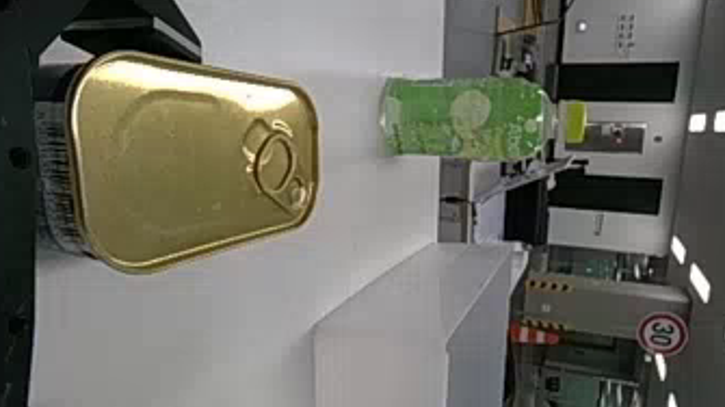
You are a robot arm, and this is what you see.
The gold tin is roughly 6 cm across.
